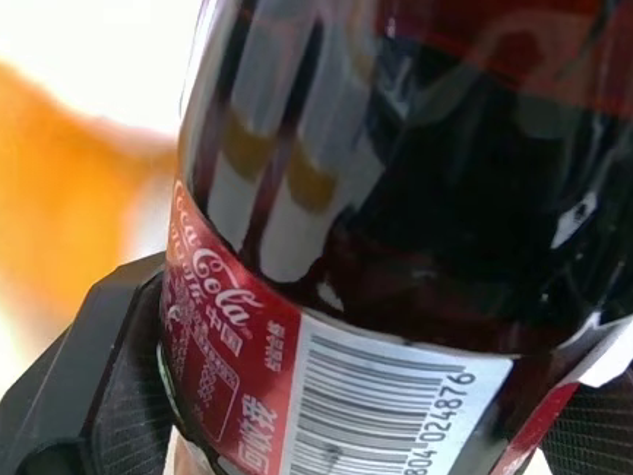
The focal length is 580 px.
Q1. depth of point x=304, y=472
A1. 6 centimeters

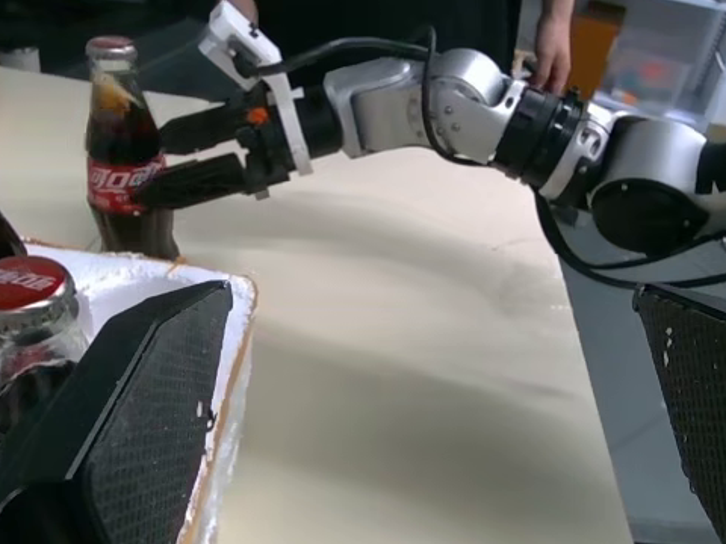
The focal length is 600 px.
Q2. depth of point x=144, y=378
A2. 7 centimeters

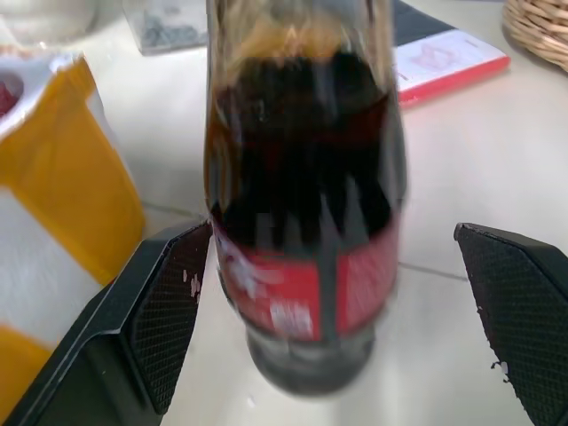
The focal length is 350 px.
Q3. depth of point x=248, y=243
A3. 8 centimeters

